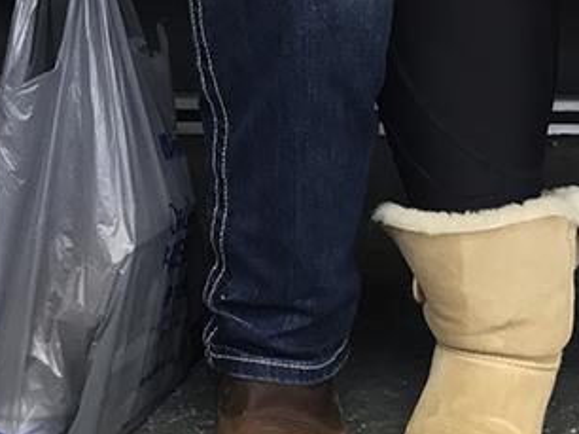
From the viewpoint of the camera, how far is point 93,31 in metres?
1.03

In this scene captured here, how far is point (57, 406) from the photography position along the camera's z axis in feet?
3.58

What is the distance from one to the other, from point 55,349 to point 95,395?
0.16 ft

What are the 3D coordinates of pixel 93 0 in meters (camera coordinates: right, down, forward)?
(-0.16, -0.17, 1.03)

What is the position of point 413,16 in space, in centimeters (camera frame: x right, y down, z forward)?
(9, -15, 98)

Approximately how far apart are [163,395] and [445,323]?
295mm

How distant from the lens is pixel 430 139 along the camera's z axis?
39.7 inches

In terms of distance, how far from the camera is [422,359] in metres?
1.31

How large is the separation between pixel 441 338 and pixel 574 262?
125 millimetres

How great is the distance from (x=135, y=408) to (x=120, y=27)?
0.34m

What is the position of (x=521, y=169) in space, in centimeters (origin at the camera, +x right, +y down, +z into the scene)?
(18, -4, 102)

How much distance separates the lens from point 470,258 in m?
1.02

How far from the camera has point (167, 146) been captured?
44.0 inches

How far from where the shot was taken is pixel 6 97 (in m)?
1.03

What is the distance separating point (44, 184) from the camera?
3.40ft

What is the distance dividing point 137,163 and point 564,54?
0.88m

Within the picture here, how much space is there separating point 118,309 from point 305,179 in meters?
0.20

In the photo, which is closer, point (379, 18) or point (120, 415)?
point (379, 18)

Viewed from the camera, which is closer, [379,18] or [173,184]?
[379,18]

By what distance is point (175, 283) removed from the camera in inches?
44.9
